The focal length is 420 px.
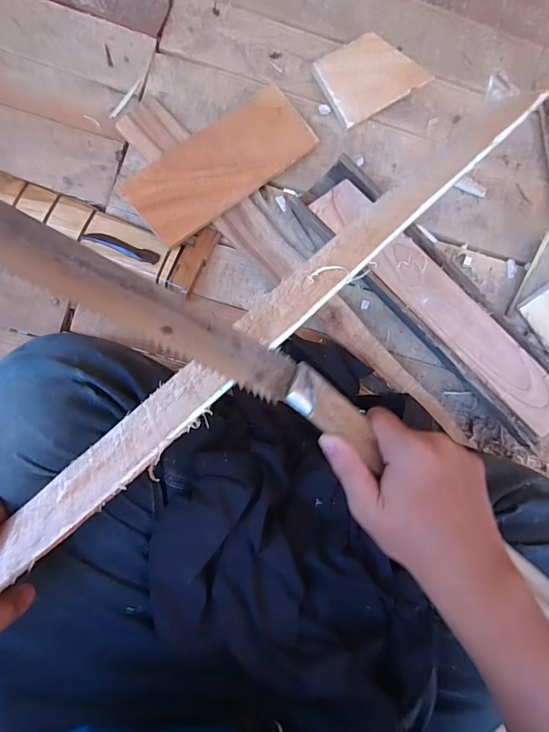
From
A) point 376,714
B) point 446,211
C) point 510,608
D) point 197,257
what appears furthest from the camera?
point 446,211

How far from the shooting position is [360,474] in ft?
0.890

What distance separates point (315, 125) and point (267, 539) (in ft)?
1.643

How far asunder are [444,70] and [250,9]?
278mm

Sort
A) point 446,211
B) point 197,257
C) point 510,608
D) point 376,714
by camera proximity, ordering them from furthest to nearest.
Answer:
point 446,211 > point 197,257 > point 376,714 > point 510,608

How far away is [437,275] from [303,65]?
0.334 meters

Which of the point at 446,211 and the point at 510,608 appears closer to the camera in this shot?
the point at 510,608

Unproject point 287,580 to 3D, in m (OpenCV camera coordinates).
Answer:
(0.009, 0.162, 0.334)

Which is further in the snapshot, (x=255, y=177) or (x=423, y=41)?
(x=423, y=41)

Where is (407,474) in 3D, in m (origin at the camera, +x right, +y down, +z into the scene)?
(0.081, 0.066, 0.269)

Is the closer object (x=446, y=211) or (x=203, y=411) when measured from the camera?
(x=203, y=411)

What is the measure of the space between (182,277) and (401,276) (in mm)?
259

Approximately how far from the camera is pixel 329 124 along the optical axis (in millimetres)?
550

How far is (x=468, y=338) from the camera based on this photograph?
51.3 cm

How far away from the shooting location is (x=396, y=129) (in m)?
0.566

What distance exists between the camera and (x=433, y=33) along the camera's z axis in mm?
575

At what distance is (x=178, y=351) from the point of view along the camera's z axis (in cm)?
22.6

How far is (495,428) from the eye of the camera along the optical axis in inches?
22.94

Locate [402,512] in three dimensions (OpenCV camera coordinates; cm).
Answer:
(7.6, 8.8, 26.6)

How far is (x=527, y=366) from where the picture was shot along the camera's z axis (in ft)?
1.699

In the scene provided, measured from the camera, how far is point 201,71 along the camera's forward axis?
0.527 meters

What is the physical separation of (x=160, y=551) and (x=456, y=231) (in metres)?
0.526

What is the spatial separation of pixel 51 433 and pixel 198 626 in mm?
184
